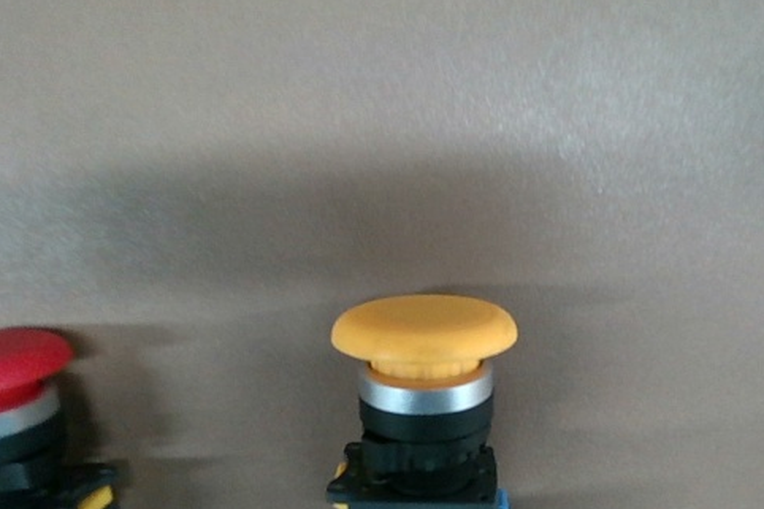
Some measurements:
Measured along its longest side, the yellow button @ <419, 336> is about 42 mm.
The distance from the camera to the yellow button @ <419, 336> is 132 mm.
